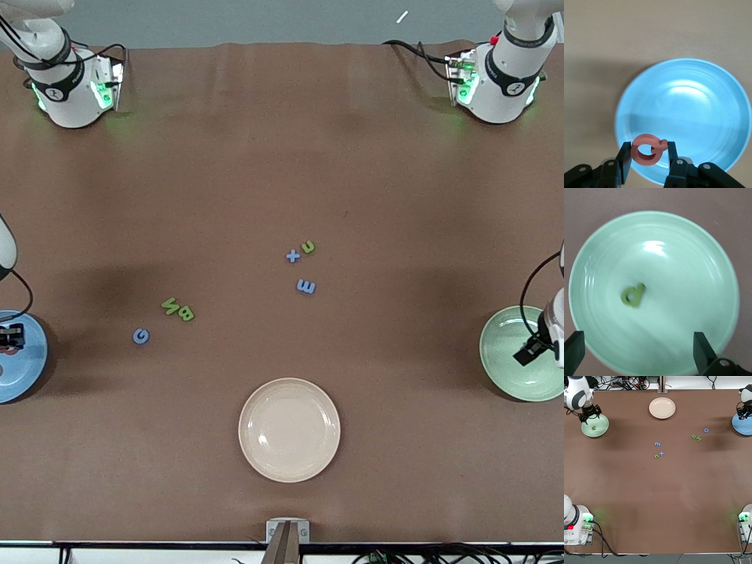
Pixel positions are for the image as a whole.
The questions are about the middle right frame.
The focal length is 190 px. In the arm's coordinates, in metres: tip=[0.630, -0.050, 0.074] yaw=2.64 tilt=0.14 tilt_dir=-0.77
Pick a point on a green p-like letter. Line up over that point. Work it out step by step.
Green p-like letter: pixel (632, 294)
Where the gripper would land: (649, 317)
Error right in the image ≈ -0.021 m
Error up in the image ≈ 0.030 m
Image right, in the arm's axes = (cos(yaw), sin(yaw)) = (cos(2.64), sin(2.64)) = (-0.877, 0.481)
Image up, in the arm's axes = (-sin(yaw), cos(yaw)) = (-0.481, -0.877)
Move = error right × image right + error up × image up = -0.021 × (-0.877, 0.481) + 0.030 × (-0.481, -0.877) = (0.004, -0.036) m
New position = tip + move = (0.630, -0.050) + (0.004, -0.036) = (0.634, -0.086) m
Distance to move = √(0.004² + (-0.036)²) = 0.036 m
Lined up to begin with (within 0.02 m)? 0.036 ≥ 0.02, so no
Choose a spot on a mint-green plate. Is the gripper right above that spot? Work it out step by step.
Mint-green plate: pixel (696, 275)
Where the gripper would land: (649, 317)
Error right in the image ≈ 0.059 m
Error up in the image ≈ 0.055 m
Image right, in the arm's axes = (cos(yaw), sin(yaw)) = (cos(2.64), sin(2.64)) = (-0.877, 0.481)
Image up, in the arm's axes = (-sin(yaw), cos(yaw)) = (-0.481, -0.877)
Move = error right × image right + error up × image up = 0.059 × (-0.877, 0.481) + 0.055 × (-0.481, -0.877) = (-0.078, -0.020) m
New position = tip + move = (0.630, -0.050) + (-0.078, -0.020) = (0.552, -0.070) m
Distance to move = √((-0.078)² + (-0.020)²) = 0.081 m
Lined up (within 0.02 m)? 0.081 ≥ 0.02, so no
